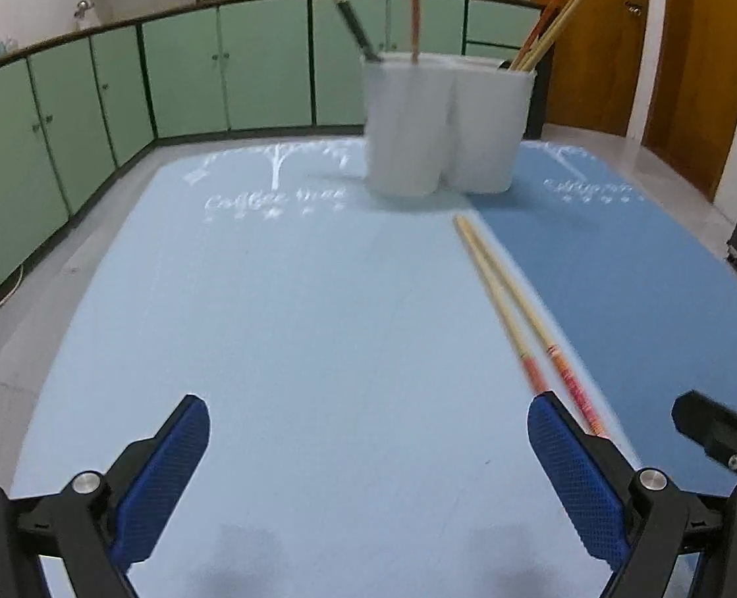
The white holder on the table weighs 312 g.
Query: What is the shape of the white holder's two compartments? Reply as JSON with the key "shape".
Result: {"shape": "cylindrical"}
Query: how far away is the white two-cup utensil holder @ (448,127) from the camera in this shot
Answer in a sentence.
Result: The depth of the white two-cup utensil holder @ (448,127) is 12.8 inches.
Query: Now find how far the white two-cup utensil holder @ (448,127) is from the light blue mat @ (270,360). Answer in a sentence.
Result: The white two-cup utensil holder @ (448,127) lies at a distance from the light blue mat @ (270,360) of about 9.7 inches.
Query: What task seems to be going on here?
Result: Probably putting chopsticks into a holder
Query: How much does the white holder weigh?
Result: 312 g
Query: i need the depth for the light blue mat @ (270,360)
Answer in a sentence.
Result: From the look of it, the light blue mat @ (270,360) is 8.5 inches from the camera.
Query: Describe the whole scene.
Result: A robot gripper is over a table with a blue covering that has white printed lettering. Two thin sticks with reddish ends lie on the table, and a white holder with more sticks or utensils stands at the far end. Green cabinets and brown wooden doors are in the background.
